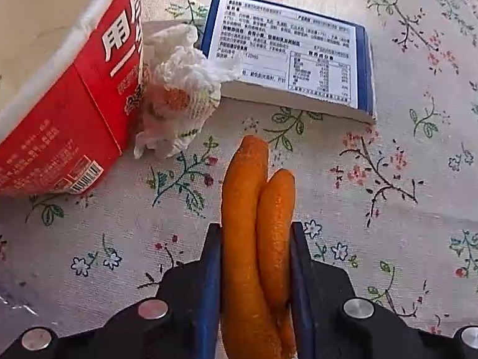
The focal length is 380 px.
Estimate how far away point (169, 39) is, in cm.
16.0
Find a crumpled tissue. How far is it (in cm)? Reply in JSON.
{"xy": [177, 86], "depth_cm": 15.6}
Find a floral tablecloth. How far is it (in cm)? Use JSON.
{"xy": [449, 117], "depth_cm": 22.8}
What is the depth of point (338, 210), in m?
0.19
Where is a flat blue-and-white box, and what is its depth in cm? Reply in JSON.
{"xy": [294, 52], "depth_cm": 19.4}
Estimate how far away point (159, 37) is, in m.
0.16
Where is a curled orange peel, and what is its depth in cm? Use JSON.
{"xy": [257, 260], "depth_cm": 10.4}
